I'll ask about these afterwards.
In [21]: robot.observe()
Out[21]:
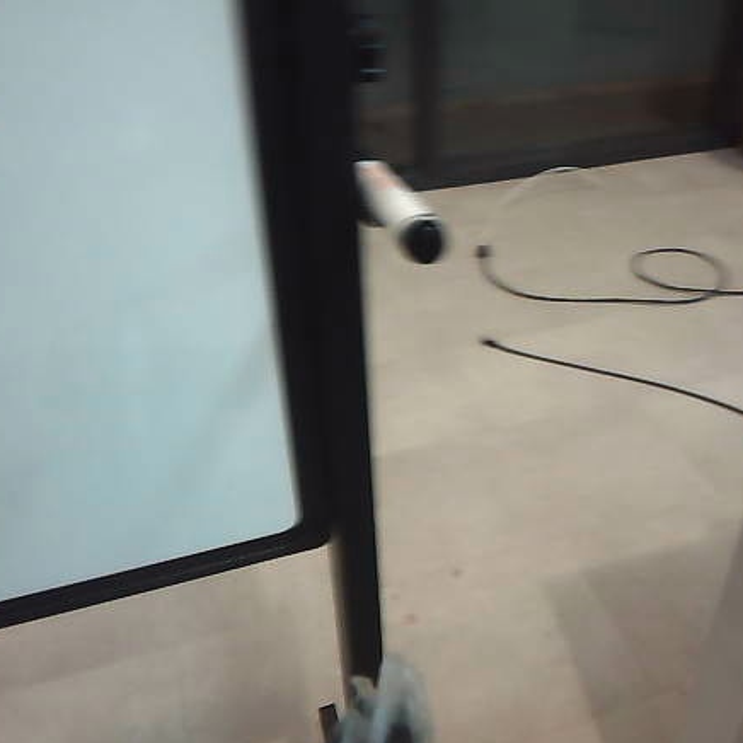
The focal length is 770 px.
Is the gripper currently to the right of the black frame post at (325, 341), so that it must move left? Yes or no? yes
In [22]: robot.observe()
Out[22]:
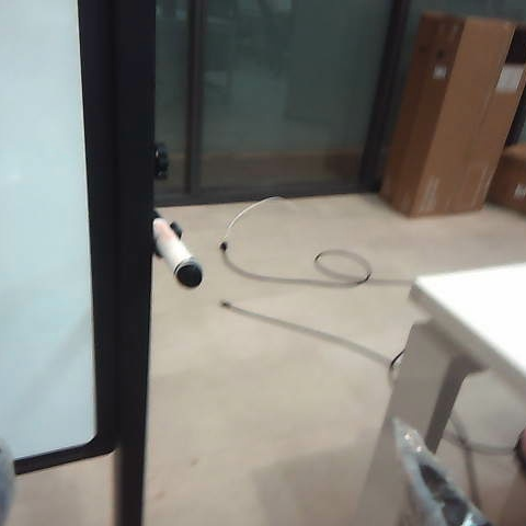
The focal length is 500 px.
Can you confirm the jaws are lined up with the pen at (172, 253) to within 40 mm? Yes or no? no
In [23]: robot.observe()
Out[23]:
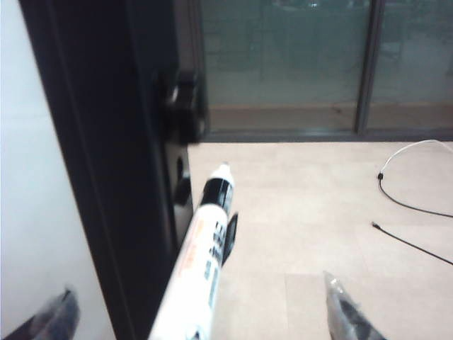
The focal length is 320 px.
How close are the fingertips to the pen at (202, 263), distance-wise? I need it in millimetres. Distance is 10 mm.
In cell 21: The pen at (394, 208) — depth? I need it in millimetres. It's about 265 mm away.
